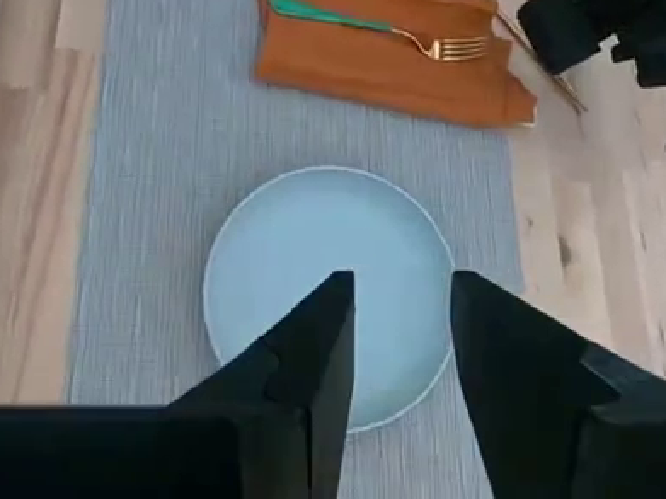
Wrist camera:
How far do the arm's fingertips sit from the fork at pixel <457, 48>? Write numbers in words.
Answer: Forty-four centimetres.
Find: distance between gripper tips and the plate at pixel <329, 218>. Write numbers in words.
Answer: Thirty-four centimetres.
